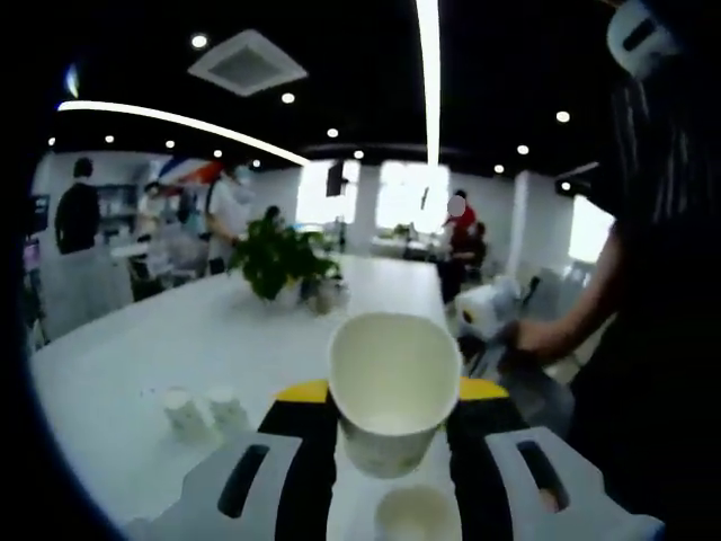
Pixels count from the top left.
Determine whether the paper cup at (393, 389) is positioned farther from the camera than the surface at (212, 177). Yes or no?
No
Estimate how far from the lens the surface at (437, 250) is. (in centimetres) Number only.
328.8
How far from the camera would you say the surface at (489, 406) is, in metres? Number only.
0.077
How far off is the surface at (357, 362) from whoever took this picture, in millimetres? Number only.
118
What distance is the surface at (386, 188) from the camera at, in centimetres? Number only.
491.6
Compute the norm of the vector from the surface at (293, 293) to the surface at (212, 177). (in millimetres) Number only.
4946
